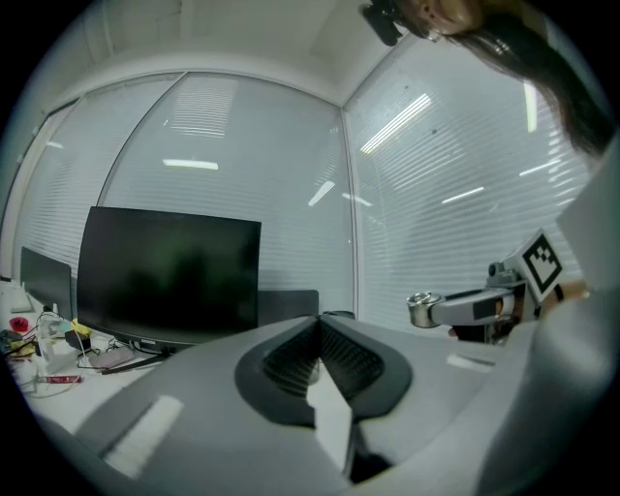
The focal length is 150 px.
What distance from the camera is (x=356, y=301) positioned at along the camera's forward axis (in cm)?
67.9

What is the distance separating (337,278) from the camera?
678mm

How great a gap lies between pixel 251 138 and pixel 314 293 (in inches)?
31.49

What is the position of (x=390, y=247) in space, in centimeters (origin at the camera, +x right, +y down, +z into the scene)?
(32.9, 0.8, 56.4)

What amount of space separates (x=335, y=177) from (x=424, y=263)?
62.2cm

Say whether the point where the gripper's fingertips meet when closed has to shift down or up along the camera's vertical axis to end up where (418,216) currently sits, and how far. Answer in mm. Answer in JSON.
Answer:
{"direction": "up", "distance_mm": 159}

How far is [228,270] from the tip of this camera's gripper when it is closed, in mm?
343

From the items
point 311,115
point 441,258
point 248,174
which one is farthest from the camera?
point 311,115

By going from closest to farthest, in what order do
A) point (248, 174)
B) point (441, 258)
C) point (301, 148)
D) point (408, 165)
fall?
point (441, 258), point (408, 165), point (248, 174), point (301, 148)

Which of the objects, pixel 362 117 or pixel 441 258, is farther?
pixel 362 117

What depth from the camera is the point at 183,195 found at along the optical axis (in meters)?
0.457

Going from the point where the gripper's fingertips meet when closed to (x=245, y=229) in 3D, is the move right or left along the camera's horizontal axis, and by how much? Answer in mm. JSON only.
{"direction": "left", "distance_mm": 201}

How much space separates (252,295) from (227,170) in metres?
0.536

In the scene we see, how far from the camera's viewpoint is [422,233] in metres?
0.437

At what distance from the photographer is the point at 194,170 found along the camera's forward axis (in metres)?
0.484

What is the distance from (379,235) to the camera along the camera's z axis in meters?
0.625

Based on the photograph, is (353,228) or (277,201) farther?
(353,228)

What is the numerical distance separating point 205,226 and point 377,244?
0.658m

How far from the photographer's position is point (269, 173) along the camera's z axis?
623mm

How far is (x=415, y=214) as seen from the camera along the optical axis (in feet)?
1.528

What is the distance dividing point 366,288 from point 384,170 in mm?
565

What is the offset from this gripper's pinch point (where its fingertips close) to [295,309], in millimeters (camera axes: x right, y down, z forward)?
(-66, 183, 401)

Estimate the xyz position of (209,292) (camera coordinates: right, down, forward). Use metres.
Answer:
(-0.268, 0.123, 0.329)

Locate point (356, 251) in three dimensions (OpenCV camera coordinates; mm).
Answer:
(232, 30, 730)

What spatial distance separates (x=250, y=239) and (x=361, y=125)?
3.111 feet

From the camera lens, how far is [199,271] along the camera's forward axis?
32.6 cm

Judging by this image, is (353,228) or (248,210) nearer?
(248,210)
